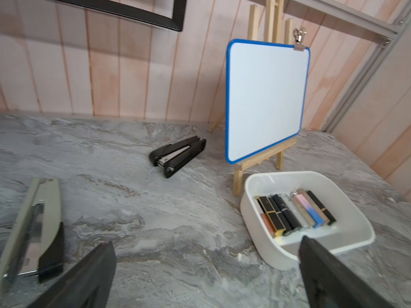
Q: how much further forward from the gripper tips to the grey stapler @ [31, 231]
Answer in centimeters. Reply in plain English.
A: 11.9 centimeters forward.
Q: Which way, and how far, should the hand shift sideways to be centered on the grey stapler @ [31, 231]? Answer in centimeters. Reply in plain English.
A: Something like 23.4 centimeters to the left.
